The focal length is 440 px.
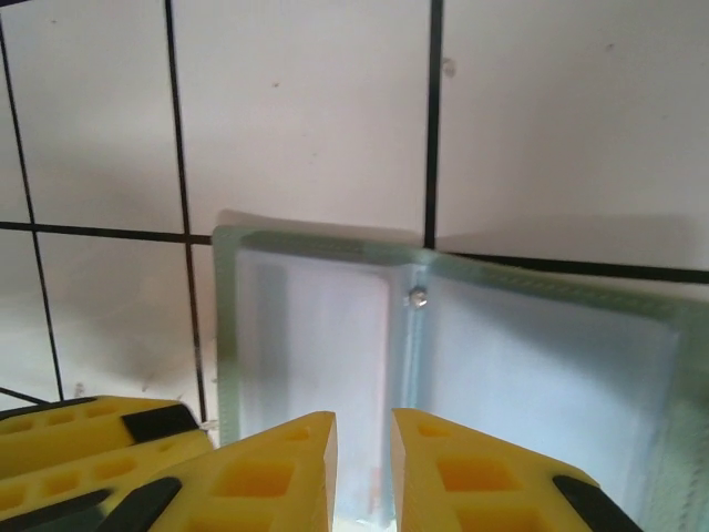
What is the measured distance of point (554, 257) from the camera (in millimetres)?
125

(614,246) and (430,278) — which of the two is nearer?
(614,246)

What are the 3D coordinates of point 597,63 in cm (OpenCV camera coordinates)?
(6.2, -5.3, 11.1)

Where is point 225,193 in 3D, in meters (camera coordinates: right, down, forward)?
(-0.049, -0.029, 0.165)

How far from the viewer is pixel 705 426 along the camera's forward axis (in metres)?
0.117

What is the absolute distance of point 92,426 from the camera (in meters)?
0.137

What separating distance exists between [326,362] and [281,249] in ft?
0.147

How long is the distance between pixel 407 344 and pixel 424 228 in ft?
0.130

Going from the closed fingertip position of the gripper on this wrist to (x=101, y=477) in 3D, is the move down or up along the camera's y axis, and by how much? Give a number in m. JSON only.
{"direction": "down", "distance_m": 0.019}

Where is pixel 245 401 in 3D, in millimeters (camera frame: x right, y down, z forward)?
(-46, 55, 183)

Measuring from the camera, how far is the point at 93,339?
0.704ft

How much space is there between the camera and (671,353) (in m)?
0.117

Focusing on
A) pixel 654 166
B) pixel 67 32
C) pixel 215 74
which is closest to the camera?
pixel 654 166

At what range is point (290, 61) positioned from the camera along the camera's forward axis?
5.65 inches

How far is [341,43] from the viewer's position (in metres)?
0.136

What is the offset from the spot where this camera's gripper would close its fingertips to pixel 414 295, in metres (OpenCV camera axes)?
(0.018, -0.026, 0.050)

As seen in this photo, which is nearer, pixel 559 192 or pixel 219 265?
pixel 559 192

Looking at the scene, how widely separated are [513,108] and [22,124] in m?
0.216

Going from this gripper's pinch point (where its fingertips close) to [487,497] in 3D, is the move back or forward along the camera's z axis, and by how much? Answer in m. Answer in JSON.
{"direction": "back", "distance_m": 0.035}

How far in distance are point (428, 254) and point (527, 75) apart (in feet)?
0.187

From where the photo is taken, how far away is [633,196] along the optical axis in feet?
0.374

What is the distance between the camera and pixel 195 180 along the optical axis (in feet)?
0.555

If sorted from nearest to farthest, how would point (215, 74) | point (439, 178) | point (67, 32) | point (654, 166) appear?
point (654, 166) < point (439, 178) < point (215, 74) < point (67, 32)

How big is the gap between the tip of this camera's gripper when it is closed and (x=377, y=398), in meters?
0.065

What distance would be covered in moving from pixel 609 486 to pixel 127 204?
0.205m

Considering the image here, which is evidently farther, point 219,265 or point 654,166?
point 219,265

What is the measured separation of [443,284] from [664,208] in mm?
61
